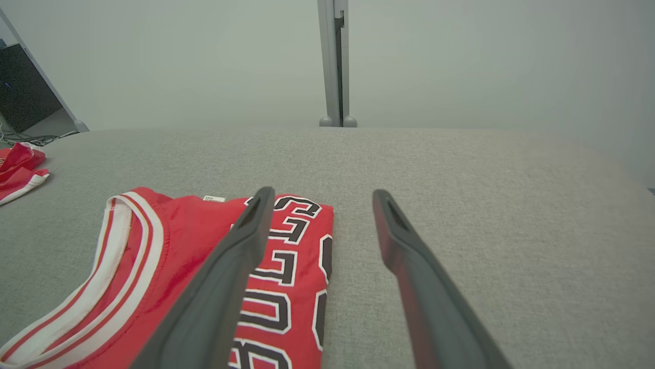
Work out how much farther the spot at pixel <128, 24> lies from the camera than the spot at pixel <316, 337> does. Use centimetres. Leave out the unit. 48.1
Give me the range from the camera to the spot at pixel <561, 345>. Use centimetres. Leave out the unit. 16.3
Find the depth of the spot at pixel <478, 85>. Use centimetres. Leave out the unit. 58.1
Distance from camera to the spot at pixel <202, 120> minus distance to the spot at pixel <417, 27>: what is it? Use centimetres. Leave out the unit. 26.7
